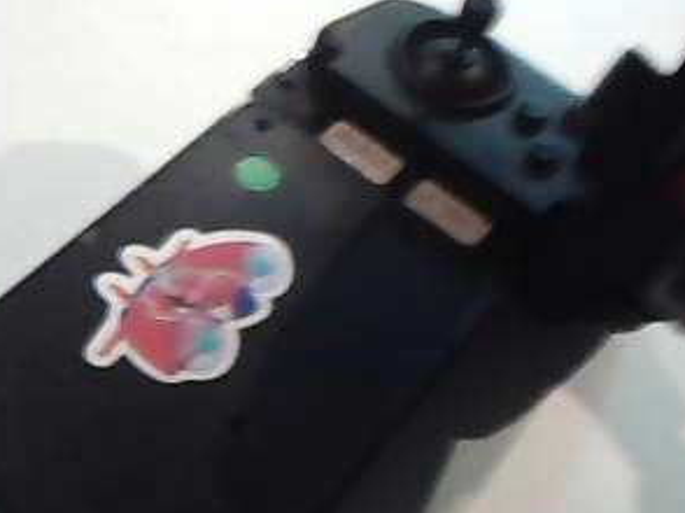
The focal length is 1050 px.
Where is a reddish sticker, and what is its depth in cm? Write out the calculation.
Pixel: (187, 294)
Endpoints: (105, 302), (270, 308)
Size in pixels = sqrt((270 - 105)^2 + (308 - 302)^2) = 165 px
Physical size: about 3.4 cm
Distance = focal length * physical size / size in pixels = 1050 * 3.4 / 165 = 21.6 cm
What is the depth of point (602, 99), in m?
0.200
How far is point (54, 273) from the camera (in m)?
0.215
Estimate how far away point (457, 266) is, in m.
0.235
